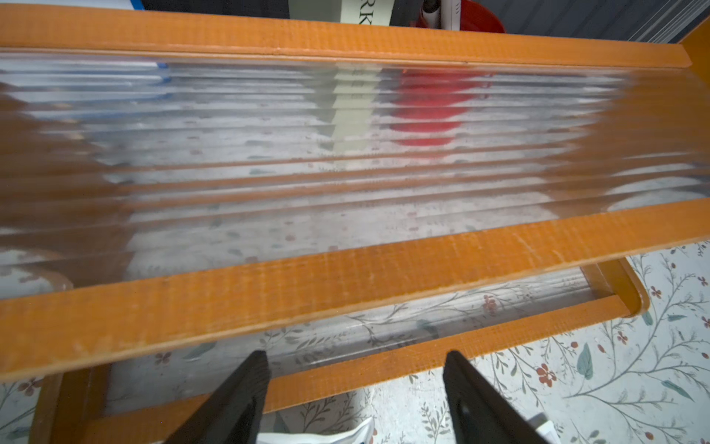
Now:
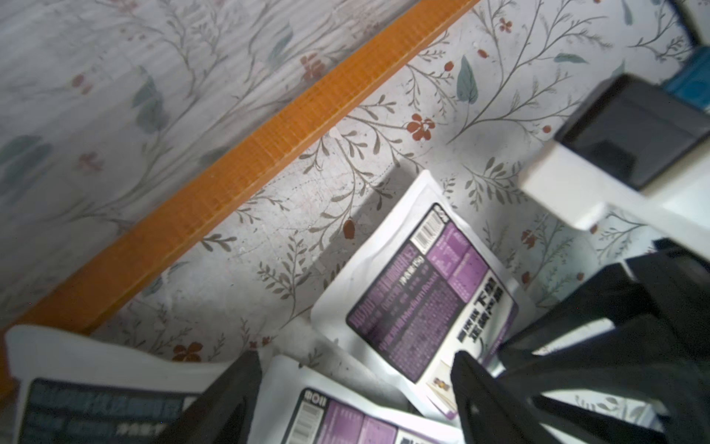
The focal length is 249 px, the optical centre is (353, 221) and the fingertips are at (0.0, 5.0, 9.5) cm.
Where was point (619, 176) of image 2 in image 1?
out of view
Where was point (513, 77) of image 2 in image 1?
[623, 377]
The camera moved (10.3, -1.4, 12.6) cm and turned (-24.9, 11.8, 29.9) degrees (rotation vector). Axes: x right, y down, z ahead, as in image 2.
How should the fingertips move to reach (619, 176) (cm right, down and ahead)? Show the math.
In image 1: out of view, so can't triangulate
Depth by eye ≈ 8.0 cm
Right of the camera = (x - centre x) * depth / focal length = (619 - 353) * 8.0 / 249 = 8.5 cm
Down from the camera = (y - centre y) * depth / focal length = (176 - 221) * 8.0 / 249 = -1.4 cm
Offset = (right, down, depth) - fingertips = (8.5, -1.4, 8.0) - (0.0, 5.0, 9.5) = (8.5, -6.4, -1.5) cm
Would the fingertips close on that exact spot? no
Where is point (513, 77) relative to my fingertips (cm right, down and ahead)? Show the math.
In image 1: (623, 377)
Lens distortion: small, but non-square pixels can throw off triangulation
Depth by eye ≈ 18.4 cm
Right of the camera ≈ 11.8 cm
Down from the camera ≈ -10.0 cm
Offset = (right, down, depth) - fingertips = (11.8, -10.0, 18.4) - (0.0, 5.0, 9.5) = (11.8, -15.0, 8.9) cm
Would the fingertips close on that exact spot? no
